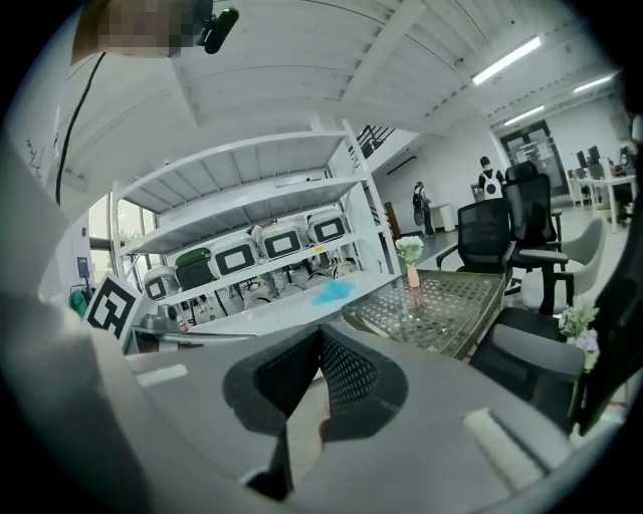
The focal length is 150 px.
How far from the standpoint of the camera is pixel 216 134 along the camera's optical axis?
1.272 metres

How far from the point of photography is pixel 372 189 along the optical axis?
109.9 cm

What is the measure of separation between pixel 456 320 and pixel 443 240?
10.568 ft

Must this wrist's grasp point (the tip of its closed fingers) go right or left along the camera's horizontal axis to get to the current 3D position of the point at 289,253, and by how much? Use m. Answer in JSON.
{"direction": "left", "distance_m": 0.216}

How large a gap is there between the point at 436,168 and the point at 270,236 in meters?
4.493

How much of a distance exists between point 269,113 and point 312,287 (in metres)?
1.981

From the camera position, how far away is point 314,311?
947mm

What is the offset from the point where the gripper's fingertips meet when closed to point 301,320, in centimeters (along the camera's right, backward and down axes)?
(-11.7, -75.8, 35.9)

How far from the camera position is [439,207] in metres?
3.338

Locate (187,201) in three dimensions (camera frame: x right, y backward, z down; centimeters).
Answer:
(-134.0, -117.4, -50.7)

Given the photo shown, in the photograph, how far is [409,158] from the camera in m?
3.637

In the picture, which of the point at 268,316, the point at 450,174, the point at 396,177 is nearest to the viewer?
the point at 268,316

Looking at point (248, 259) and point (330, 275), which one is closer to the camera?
point (248, 259)

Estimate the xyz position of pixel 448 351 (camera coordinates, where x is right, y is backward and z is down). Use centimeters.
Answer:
(35.9, -31.2, 28.4)

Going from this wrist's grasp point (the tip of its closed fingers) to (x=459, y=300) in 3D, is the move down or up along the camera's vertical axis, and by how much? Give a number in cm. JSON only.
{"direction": "down", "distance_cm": 15.1}

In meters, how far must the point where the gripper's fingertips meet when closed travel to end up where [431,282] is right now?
0.892

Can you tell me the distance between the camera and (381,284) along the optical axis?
1076mm

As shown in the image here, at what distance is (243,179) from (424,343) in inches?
67.47

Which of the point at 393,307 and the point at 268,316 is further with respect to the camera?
the point at 268,316

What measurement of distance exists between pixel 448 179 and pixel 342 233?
12.814 ft

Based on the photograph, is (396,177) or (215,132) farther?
(396,177)

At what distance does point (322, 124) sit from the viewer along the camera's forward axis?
4.897 ft

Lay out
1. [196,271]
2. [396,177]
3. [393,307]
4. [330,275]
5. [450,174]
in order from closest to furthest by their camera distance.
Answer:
[393,307], [196,271], [330,275], [450,174], [396,177]

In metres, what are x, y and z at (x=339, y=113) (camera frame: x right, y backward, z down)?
(0.223, -1.621, -1.862)

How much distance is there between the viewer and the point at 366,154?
4314mm

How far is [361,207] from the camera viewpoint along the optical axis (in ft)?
5.135

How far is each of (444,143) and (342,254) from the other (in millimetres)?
3911
